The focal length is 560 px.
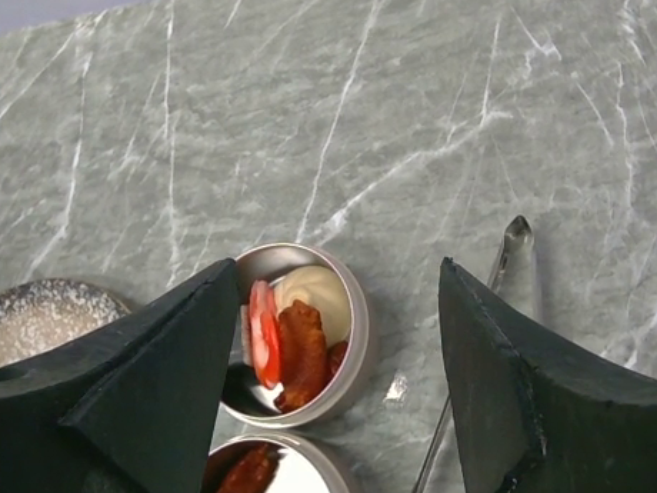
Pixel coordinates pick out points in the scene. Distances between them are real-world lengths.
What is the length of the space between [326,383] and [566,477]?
300mm

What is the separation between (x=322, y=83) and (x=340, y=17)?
7.0 cm

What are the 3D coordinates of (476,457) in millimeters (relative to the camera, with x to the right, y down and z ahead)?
(27, 38, 102)

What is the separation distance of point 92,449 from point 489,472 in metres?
0.060

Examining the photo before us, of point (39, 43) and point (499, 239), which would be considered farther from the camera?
point (39, 43)

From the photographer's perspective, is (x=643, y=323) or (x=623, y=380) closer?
(x=623, y=380)

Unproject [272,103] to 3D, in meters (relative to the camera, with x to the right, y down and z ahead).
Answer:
(-0.049, -0.125, 0.484)

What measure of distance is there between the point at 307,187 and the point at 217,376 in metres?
0.320

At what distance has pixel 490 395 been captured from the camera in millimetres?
90

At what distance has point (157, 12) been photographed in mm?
576

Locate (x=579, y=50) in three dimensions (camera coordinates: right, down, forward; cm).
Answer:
(18.8, -14.7, 40.1)

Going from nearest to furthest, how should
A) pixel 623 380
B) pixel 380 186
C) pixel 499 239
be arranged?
1. pixel 623 380
2. pixel 499 239
3. pixel 380 186

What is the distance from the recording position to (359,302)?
34.5 cm

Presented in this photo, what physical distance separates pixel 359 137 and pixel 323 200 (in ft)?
0.192

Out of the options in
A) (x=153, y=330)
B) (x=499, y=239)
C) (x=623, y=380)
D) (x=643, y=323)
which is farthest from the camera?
(x=499, y=239)

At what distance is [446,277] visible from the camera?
0.437ft

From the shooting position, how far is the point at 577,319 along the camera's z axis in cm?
34.5

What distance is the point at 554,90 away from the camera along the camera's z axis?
39.8 centimetres

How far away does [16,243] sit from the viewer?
53.1cm

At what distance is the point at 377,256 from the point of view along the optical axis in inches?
15.90

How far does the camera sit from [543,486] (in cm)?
6.5

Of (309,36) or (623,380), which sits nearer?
(623,380)

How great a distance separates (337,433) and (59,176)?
0.365 m
